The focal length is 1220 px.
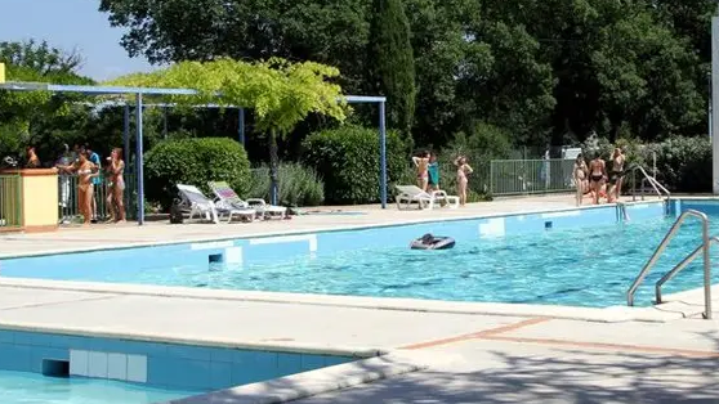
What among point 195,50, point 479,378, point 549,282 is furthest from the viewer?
point 195,50

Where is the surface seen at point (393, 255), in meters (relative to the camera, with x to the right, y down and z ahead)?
(0.56, 0.87, 19.95)

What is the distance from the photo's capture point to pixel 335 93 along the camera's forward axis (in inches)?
1031

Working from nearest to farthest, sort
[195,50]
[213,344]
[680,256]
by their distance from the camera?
1. [213,344]
2. [680,256]
3. [195,50]

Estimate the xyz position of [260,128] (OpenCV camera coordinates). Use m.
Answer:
(-2.13, -1.61, 26.64)

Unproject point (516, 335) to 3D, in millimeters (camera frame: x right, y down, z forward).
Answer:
(1102, 939, 8614)

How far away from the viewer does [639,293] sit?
534 inches

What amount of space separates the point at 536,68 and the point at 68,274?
1035 inches

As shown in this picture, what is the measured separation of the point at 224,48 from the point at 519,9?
33.3 ft

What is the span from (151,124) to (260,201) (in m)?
15.9

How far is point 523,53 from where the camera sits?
40542 millimetres

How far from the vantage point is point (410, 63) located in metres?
33.1

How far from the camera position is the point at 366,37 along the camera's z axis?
39306 mm

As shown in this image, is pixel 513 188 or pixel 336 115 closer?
pixel 336 115

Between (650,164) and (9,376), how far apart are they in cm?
2845

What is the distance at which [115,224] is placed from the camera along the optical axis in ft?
77.8

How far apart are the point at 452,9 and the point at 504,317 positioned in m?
31.2

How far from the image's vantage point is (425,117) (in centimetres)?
4146

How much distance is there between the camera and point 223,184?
2481 centimetres

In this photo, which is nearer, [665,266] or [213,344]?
[213,344]

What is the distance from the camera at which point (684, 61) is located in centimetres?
4153

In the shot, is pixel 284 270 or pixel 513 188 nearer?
pixel 284 270

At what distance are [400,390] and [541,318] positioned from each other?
9.26 ft
